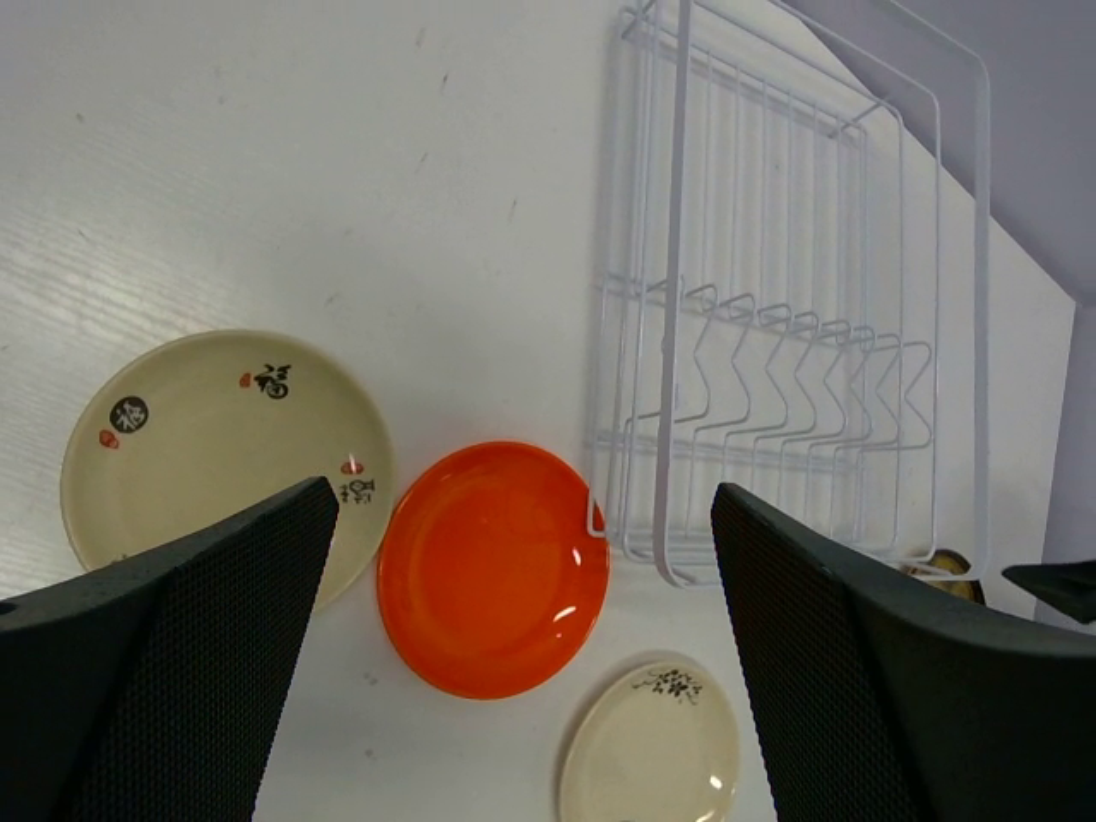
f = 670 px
Which is more close to camera, the orange plate at (492, 572) or the rack at (778, 358)? Use a full sentence.
Looking at the orange plate at (492, 572) and the rack at (778, 358), the camera sits closer to the orange plate.
I'd like to know the width of the orange plate at (492, 572). Answer in cm. Use a full sentence.
The orange plate at (492, 572) is approximately 13.7 cm in width.
What's the camera's distance to the cream plate at (211, 423) (cm)? Use a full sentence.
The cream plate at (211, 423) appears at a camera distance of 33.3 cm.
